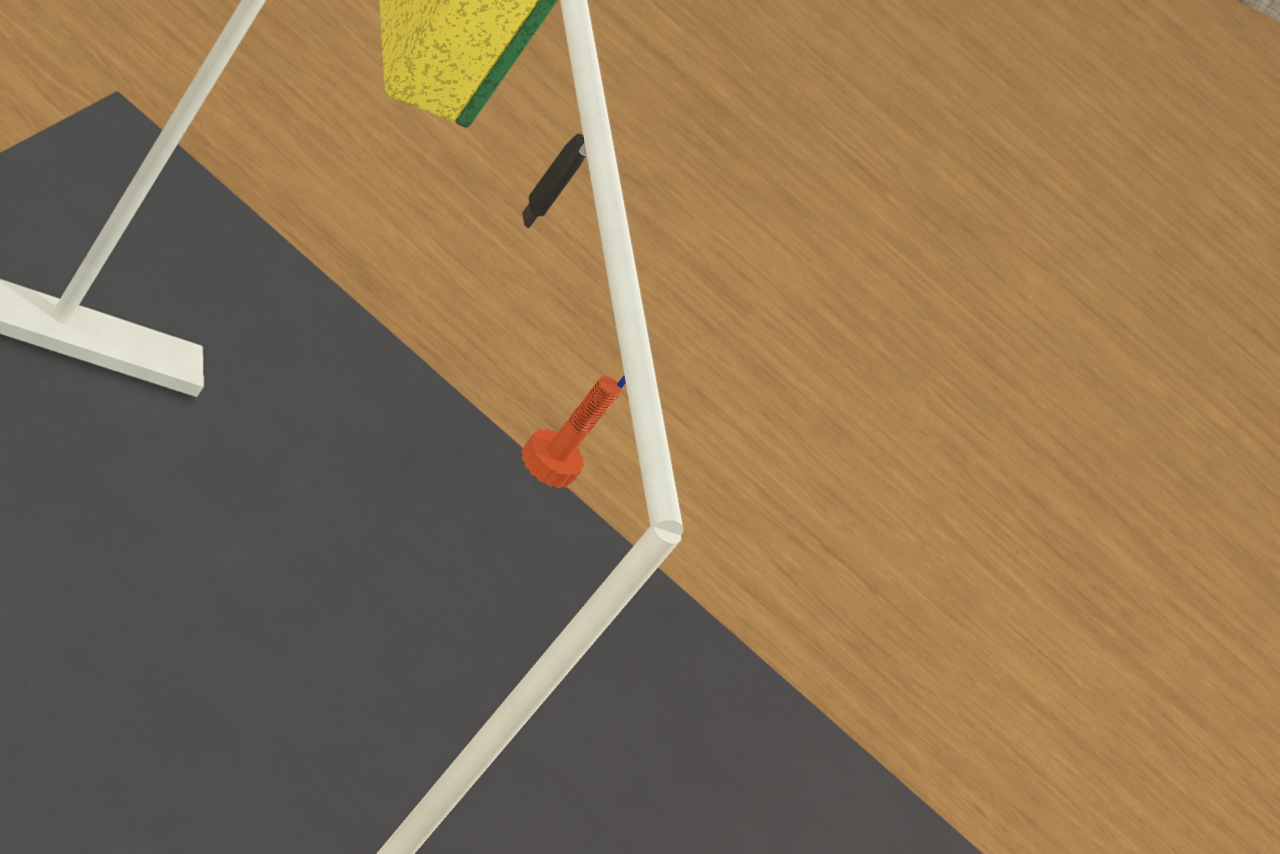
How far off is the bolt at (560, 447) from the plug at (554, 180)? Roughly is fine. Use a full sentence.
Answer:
The vector from the plug at (554, 180) to the bolt at (560, 447) has a length of 0.1 meters.
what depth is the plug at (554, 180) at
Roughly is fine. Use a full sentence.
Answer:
Seen from the camera, the plug at (554, 180) lies at a depth of 1.0 meters.
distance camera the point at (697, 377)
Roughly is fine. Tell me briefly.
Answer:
The point at (697, 377) is at a depth of 2.9 meters.
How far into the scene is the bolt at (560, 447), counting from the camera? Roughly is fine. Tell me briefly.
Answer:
The bolt at (560, 447) is at a depth of 0.9 meters.
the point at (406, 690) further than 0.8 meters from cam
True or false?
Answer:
true
